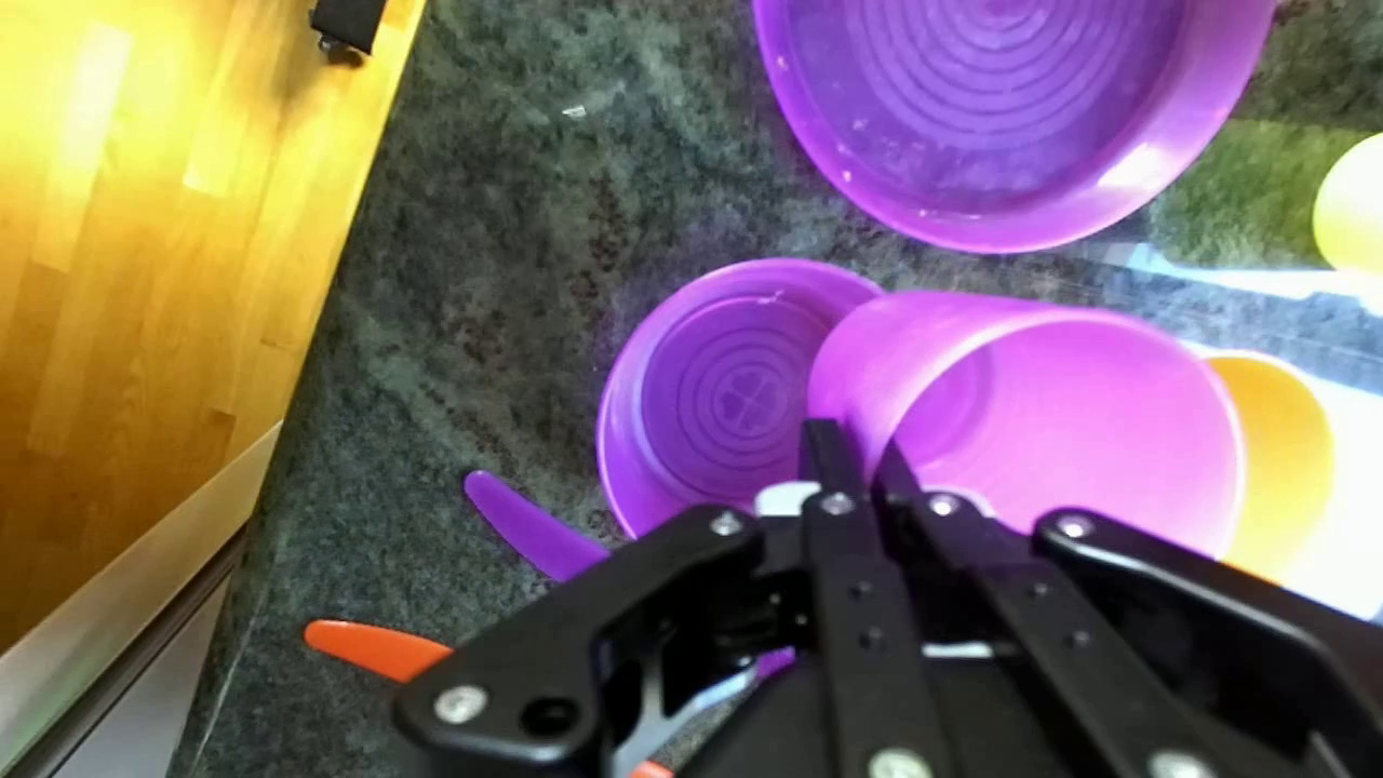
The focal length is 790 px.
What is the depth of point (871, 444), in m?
0.152
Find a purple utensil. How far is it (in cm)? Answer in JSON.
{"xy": [535, 530], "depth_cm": 31.0}
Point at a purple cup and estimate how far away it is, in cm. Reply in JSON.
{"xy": [1079, 421], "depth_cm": 18.9}
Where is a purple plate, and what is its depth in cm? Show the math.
Position in the image: (993, 86)
Edges: (790, 126), (1220, 126)
Apparent size = 1220 - 790 = 430 px
True size ≈ 15.8 cm
Depth = focal length × true size / apparent size = 790 × 15.8 / 430 = 29.0 cm
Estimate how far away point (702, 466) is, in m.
0.311
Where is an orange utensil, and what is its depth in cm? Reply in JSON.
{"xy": [373, 647], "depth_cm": 31.5}
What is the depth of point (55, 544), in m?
1.191
